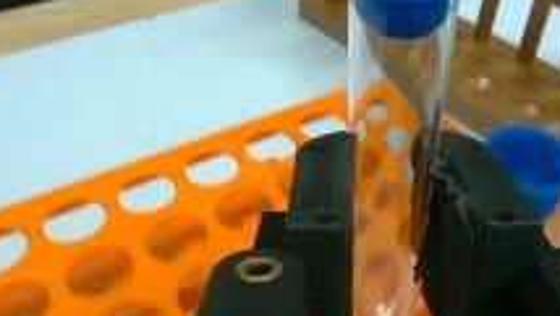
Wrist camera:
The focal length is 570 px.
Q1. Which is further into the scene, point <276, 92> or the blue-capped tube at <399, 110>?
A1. Point <276, 92> is farther.

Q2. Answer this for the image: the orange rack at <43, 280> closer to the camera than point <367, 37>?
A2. No.

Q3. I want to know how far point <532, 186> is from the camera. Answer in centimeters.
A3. About 7.9 cm from the camera.

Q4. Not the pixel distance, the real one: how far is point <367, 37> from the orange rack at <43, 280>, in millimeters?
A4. Approximately 126 mm.

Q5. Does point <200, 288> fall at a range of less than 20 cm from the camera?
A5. Yes.

